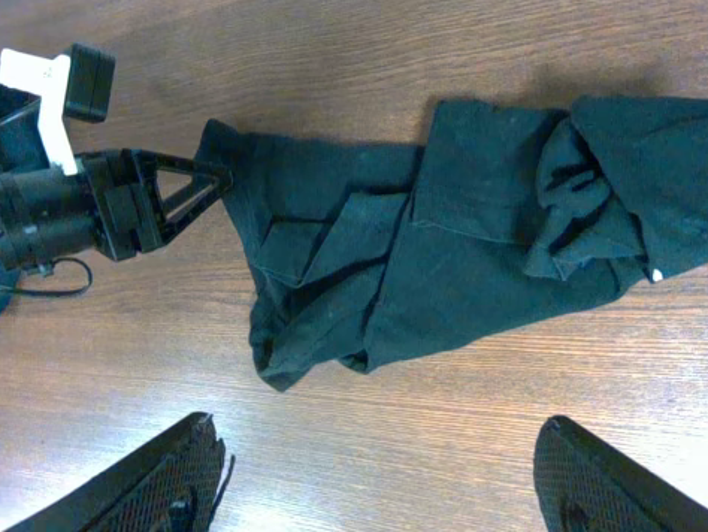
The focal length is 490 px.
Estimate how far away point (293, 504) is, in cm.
38.2
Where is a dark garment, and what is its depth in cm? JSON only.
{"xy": [421, 248], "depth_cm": 32.8}
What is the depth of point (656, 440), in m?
0.291
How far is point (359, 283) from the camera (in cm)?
33.8
